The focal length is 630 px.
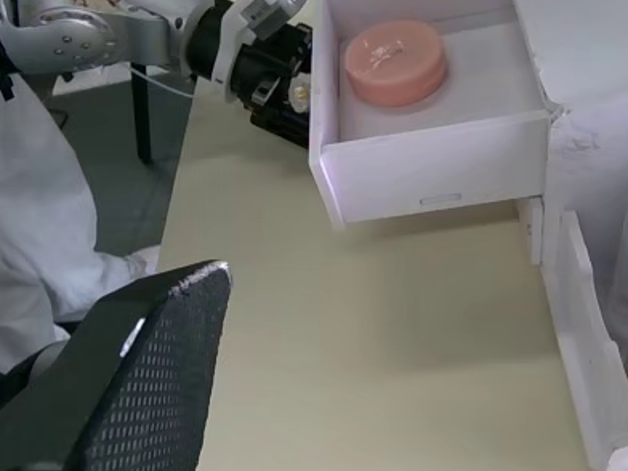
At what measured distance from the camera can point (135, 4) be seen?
1.297 ft

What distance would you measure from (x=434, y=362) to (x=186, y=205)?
0.648ft

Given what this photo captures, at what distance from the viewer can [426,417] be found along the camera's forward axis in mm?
291

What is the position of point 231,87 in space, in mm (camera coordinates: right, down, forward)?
(-49, -90, 390)

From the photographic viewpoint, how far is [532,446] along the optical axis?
270 millimetres

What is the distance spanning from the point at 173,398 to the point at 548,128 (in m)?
0.20

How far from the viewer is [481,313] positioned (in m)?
0.32

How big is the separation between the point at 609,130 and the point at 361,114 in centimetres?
13.0

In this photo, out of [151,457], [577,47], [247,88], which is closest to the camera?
[151,457]

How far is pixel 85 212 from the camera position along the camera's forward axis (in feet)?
3.61

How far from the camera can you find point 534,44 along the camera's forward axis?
26.3 centimetres

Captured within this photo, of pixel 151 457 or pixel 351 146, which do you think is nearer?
pixel 151 457

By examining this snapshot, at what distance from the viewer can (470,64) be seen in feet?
1.09

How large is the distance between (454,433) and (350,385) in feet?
0.18

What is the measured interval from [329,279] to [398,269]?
0.04 metres

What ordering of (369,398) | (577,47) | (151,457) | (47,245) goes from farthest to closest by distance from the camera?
1. (47,245)
2. (369,398)
3. (577,47)
4. (151,457)

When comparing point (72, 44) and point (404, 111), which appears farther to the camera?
point (72, 44)

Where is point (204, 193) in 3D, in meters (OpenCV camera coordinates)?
(-0.070, -0.028, 0.422)

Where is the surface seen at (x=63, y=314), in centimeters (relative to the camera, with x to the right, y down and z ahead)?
(-43.2, 13.8, 114.7)

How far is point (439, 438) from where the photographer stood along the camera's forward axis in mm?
283

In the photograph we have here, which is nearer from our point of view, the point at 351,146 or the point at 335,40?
the point at 351,146

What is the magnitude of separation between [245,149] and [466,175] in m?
0.21

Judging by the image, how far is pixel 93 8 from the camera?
1.281 feet
